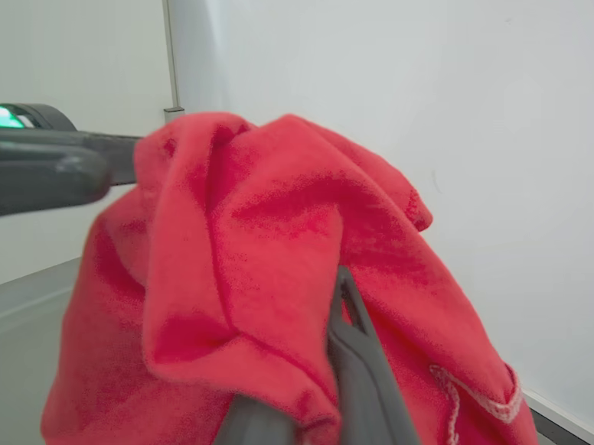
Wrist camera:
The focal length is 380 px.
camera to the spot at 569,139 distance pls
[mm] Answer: 461mm
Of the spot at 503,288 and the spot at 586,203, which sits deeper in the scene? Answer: The spot at 503,288
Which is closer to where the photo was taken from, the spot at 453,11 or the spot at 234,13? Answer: The spot at 453,11
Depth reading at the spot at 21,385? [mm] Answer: 733mm
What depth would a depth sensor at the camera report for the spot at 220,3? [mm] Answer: 947mm
